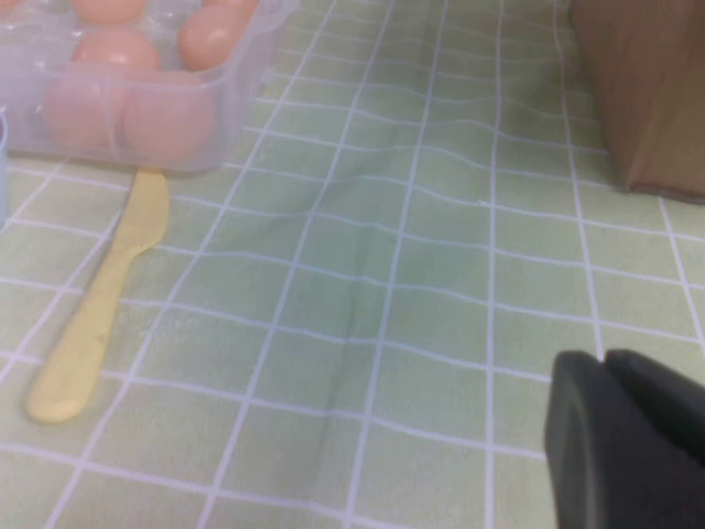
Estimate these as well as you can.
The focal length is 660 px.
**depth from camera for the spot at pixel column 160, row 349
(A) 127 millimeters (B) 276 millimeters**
B

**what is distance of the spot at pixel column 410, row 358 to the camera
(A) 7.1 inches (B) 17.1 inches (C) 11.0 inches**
C

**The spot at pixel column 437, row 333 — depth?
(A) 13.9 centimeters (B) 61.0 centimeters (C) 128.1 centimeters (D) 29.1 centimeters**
D

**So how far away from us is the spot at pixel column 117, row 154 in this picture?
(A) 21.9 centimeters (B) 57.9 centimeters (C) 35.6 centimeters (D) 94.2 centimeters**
C

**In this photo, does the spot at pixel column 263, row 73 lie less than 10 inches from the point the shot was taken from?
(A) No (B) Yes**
A

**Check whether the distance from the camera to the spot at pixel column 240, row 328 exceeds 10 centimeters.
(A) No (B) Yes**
B

